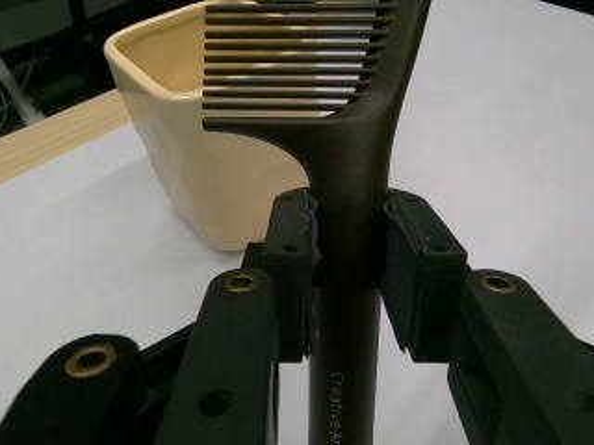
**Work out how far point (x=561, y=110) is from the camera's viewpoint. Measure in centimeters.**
That's 31.5 centimeters.

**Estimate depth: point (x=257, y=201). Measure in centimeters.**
About 21.9 centimeters.

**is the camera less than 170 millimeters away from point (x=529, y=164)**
no

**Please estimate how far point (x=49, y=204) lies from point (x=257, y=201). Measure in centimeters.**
It's about 16.6 centimeters.

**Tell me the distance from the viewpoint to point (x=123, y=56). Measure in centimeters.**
Somewhere near 18.6 centimeters.

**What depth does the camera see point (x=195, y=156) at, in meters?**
0.184 meters.

